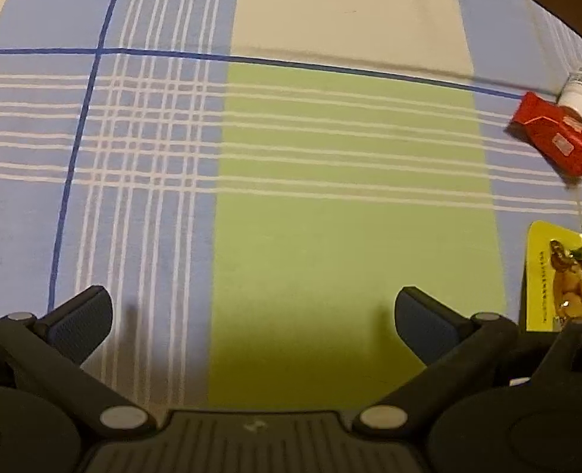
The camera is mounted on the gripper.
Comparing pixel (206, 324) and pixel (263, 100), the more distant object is pixel (263, 100).
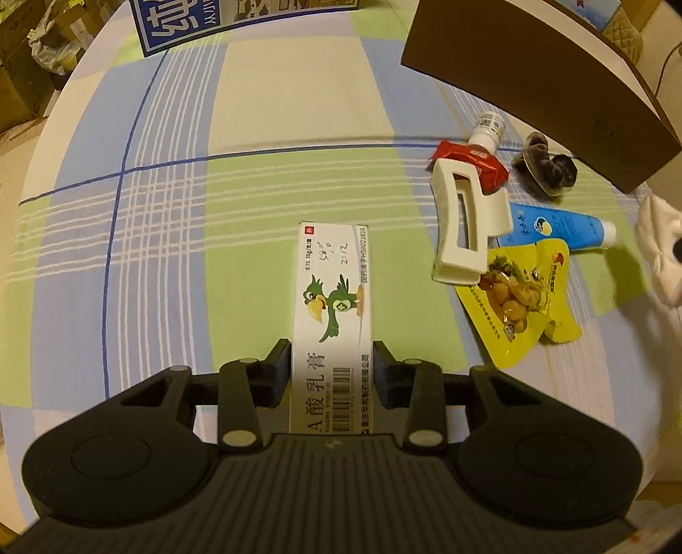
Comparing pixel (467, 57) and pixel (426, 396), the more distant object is pixel (467, 57).
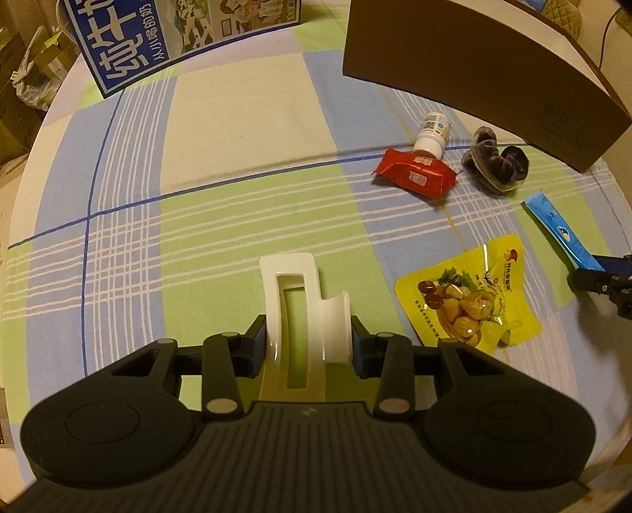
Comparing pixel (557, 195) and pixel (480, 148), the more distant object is pixel (557, 195).
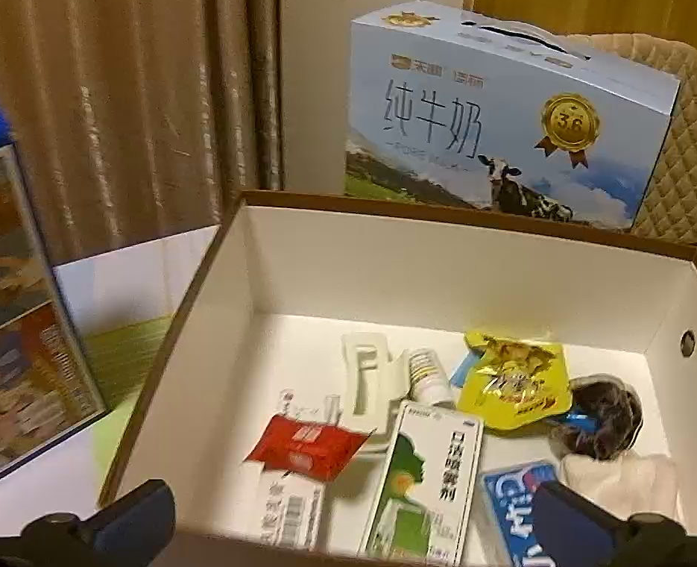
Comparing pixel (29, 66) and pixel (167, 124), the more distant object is pixel (167, 124).
